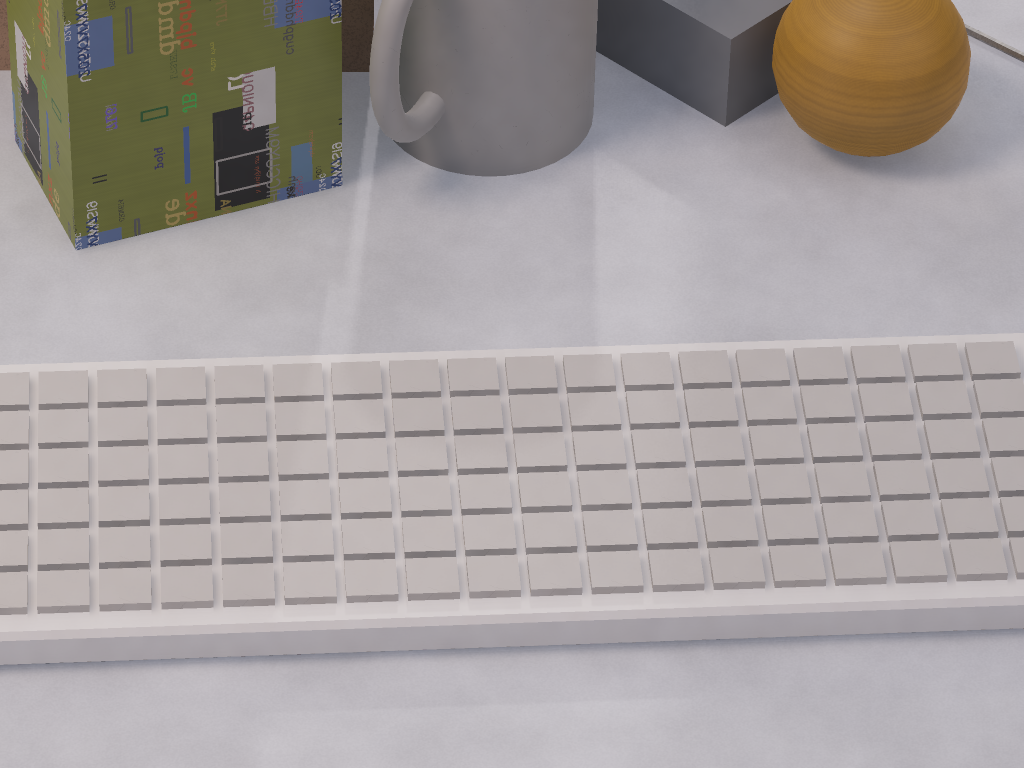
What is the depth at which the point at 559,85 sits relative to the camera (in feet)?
5.25

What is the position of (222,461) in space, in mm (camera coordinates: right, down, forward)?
(-92, 25, 1475)

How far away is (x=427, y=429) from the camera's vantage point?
148.9 cm

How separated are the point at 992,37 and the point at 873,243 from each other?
0.416 ft

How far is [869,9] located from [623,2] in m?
0.10

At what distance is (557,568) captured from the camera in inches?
56.70

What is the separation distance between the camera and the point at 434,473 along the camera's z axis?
4.840ft

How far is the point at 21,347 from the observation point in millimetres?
1541

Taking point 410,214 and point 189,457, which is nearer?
point 189,457

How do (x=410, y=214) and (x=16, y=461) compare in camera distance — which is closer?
(x=16, y=461)

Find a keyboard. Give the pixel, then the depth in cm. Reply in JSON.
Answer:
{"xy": [510, 497], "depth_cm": 146.5}

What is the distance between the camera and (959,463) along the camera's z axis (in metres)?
1.48

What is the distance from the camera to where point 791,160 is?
1.63 m

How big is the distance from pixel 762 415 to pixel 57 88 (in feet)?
0.86

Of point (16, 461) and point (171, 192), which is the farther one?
point (171, 192)

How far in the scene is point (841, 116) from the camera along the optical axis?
1596mm

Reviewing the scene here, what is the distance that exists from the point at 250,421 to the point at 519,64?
17.8cm

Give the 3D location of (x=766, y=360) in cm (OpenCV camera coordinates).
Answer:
(8.3, -0.8, 151.8)
